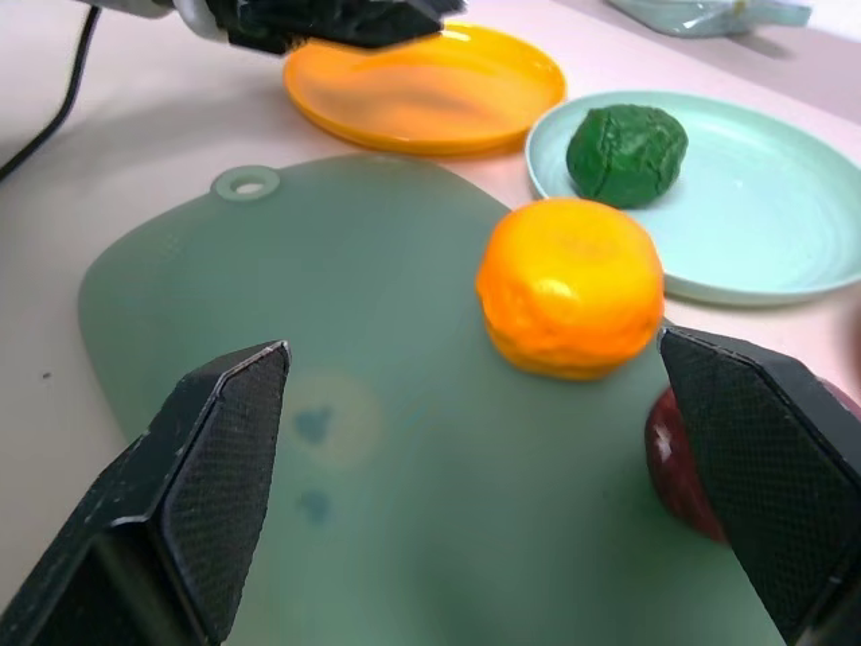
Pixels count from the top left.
i wonder if the smooth orange-yellow toy ball at pixel (569, 283) is wider than 10 cm
Write 1 for yes and 0 for no. 0
